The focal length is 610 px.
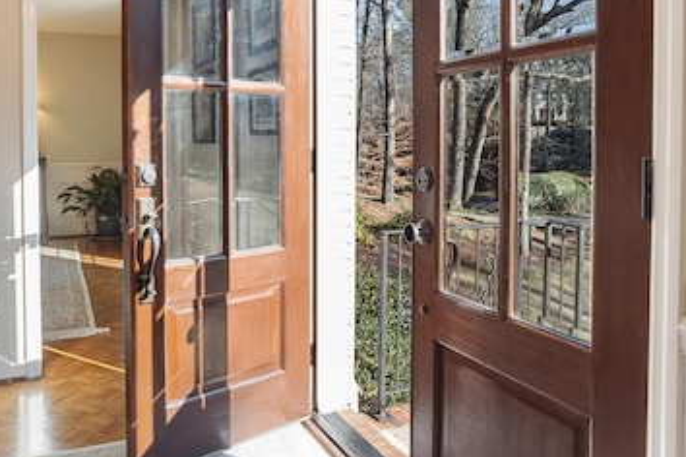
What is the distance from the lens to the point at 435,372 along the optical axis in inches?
69.6

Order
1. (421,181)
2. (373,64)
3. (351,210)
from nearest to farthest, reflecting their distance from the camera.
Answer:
(421,181)
(351,210)
(373,64)

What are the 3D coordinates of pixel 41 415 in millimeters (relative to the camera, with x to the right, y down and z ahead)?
(-1299, 796, 2648)

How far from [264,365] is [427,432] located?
83 centimetres

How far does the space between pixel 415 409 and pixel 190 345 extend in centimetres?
82

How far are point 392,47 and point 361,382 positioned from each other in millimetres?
2292

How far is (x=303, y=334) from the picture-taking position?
2.54 metres

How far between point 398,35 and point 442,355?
305 centimetres

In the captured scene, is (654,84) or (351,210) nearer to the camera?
(654,84)

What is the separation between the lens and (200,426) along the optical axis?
2241 millimetres

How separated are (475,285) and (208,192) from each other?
1.06 metres

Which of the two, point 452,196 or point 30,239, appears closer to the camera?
point 452,196

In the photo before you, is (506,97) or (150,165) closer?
(506,97)

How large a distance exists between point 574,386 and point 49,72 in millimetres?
7538

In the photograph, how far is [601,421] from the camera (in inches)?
50.3

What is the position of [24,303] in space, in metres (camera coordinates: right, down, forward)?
(-1.58, 0.37, 2.99)

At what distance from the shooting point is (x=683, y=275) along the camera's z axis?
1084 mm

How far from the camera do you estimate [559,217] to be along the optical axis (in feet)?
4.53

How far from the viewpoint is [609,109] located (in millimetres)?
1180

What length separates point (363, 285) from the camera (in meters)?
4.44

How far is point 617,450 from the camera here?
1.25 meters

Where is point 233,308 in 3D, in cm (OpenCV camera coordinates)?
(-41, 29, 230)

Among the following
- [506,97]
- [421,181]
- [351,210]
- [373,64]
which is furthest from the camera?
[373,64]
